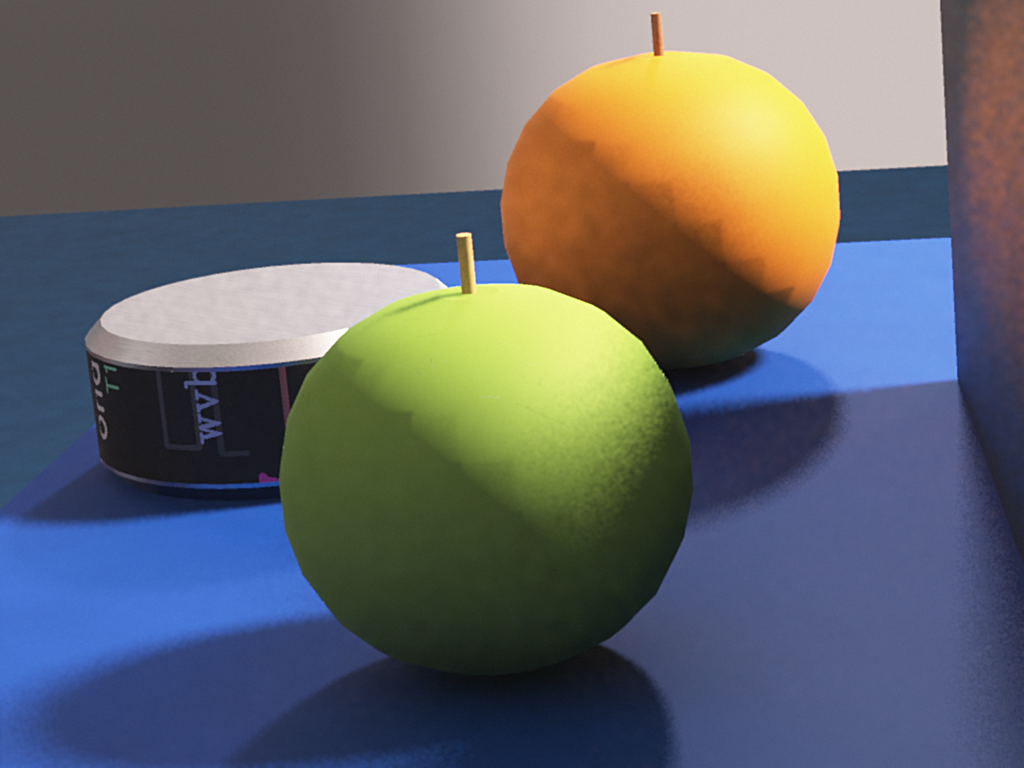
Where along the depth axis is pixel (752, 266), counting from the camera?
633 mm
Of pixel (435, 417) and pixel (723, 170), is the latter farther from the camera?
Yes
How far does pixel (211, 452) lie from the point of view of this shot?
586 mm
Is pixel (571, 501) nearer the camera than pixel (844, 198) is?
Yes
Tell me the distance between pixel (752, 266) and pixel (571, 501).
200 mm
